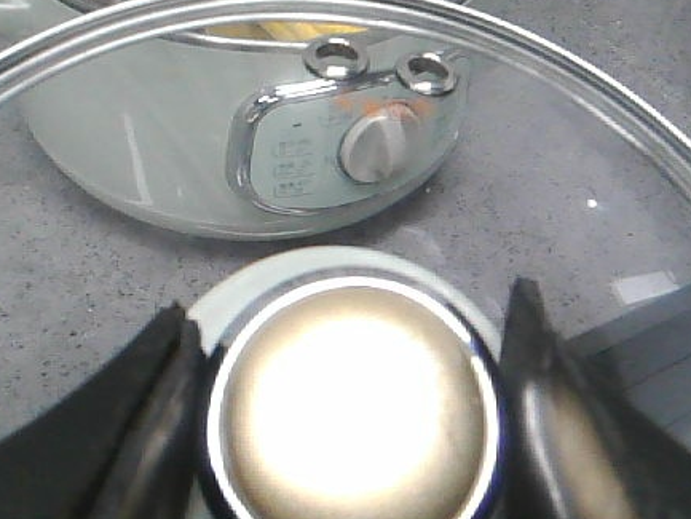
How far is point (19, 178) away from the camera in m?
0.419

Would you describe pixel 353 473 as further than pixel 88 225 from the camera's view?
No

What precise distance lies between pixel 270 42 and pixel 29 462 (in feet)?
0.782

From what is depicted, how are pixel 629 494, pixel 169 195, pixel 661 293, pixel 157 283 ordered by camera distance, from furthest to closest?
pixel 661 293
pixel 157 283
pixel 169 195
pixel 629 494

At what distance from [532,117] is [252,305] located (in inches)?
16.06

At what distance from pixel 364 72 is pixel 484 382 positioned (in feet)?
0.736

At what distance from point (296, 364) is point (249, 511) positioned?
0.76 inches

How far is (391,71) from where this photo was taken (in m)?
0.318

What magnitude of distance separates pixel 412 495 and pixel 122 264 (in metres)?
0.314

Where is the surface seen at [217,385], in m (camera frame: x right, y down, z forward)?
(-0.017, 0.017, 0.106)

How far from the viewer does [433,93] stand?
33.8 cm

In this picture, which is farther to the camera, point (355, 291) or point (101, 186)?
point (101, 186)

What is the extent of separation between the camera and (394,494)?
10.1 cm

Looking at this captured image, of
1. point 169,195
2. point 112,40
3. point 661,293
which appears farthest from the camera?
point 661,293

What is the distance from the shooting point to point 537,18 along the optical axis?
0.554m

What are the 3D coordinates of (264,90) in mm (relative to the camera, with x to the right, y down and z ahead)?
(-32, -67, 306)

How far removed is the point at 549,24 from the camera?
1.810 feet

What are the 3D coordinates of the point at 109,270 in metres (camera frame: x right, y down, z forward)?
(-0.115, 0.005, 0.389)

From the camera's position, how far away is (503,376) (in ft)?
0.363

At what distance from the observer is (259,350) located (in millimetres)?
108

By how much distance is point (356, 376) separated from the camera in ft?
0.354

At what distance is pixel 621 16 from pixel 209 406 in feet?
1.801
